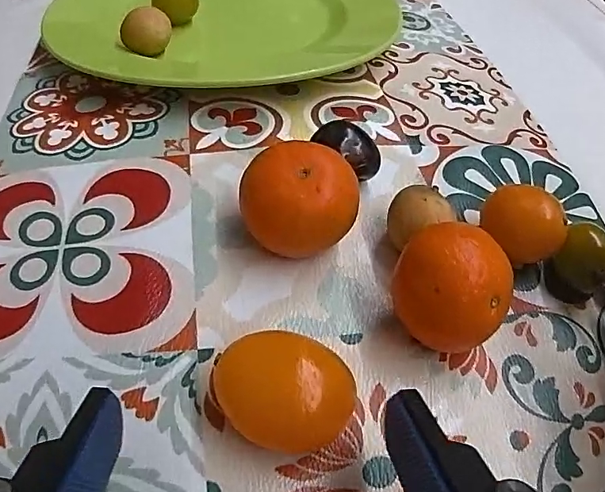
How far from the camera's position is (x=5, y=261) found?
6.32 inches

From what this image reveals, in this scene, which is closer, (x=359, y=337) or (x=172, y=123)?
(x=359, y=337)

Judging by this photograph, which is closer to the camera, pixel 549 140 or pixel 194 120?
pixel 194 120

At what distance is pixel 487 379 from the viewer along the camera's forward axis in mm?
153

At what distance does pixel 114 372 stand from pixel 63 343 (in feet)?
0.071

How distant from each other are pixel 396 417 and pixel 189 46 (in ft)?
0.744

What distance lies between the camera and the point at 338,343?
156 mm

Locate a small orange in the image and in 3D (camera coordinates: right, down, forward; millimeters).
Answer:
[285, 391], at (-4, 36, 118)

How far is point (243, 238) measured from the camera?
17.9 centimetres

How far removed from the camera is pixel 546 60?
12.38 inches

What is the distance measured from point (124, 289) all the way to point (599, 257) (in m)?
0.177

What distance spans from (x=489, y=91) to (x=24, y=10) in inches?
13.13

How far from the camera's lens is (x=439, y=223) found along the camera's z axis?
16.3 cm

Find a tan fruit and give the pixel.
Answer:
(419, 214)

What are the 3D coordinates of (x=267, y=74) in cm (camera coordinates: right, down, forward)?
(-1.5, -7.9, 21.3)

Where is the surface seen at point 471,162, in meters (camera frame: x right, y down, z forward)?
(0.081, -0.040, 0.221)

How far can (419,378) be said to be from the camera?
0.494ft

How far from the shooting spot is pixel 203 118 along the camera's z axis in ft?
0.720

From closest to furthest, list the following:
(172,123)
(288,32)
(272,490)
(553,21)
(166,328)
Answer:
(272,490), (166,328), (172,123), (288,32), (553,21)
